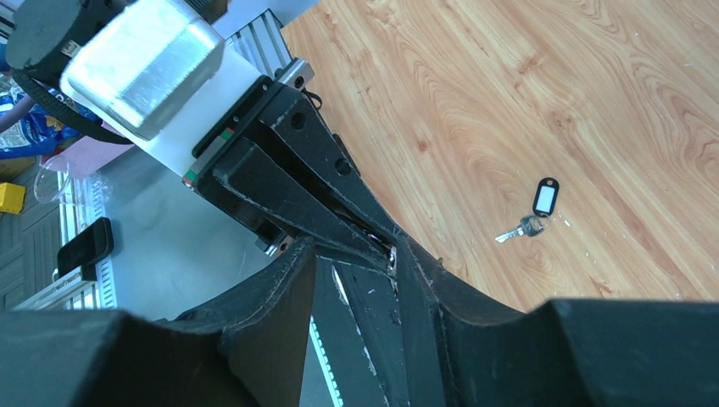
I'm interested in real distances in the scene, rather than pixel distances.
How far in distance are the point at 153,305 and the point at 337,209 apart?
55.3cm

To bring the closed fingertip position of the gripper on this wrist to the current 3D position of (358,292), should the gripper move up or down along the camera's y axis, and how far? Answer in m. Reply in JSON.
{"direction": "down", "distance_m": 0.100}

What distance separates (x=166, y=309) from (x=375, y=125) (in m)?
0.444

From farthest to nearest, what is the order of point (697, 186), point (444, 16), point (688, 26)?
1. point (444, 16)
2. point (688, 26)
3. point (697, 186)

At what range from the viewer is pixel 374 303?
462 mm

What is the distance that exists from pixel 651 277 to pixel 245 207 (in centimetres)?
40.7

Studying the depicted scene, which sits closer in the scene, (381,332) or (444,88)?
(381,332)

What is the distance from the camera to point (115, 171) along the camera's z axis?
0.721 metres

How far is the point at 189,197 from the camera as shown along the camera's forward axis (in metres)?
0.629

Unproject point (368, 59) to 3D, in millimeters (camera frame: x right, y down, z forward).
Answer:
(20, -220, 564)

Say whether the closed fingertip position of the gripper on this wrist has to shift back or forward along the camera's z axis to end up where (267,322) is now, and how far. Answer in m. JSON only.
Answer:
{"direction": "back", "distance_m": 0.075}

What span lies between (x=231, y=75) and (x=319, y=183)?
0.061 meters

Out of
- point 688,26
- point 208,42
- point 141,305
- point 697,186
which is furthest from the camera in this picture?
point 141,305

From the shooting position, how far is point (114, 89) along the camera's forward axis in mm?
102

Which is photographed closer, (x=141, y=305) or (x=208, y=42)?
(x=208, y=42)

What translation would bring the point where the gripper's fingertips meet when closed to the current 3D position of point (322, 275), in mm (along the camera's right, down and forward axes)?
(-39, 83, 345)

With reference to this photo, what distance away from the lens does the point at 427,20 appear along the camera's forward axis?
1.773 ft

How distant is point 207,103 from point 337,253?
11.0 cm

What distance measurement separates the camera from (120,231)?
0.673m

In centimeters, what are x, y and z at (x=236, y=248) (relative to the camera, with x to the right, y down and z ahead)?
(-18.4, 7.3, 56.3)

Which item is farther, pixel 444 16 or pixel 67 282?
pixel 67 282

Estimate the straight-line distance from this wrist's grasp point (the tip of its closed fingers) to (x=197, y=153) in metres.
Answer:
0.073

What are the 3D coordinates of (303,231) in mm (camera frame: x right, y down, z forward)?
(-27, 15, 186)

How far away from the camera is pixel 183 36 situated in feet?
0.351

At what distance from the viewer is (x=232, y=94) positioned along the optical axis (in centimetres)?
15.9

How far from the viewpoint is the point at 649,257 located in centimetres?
36.9
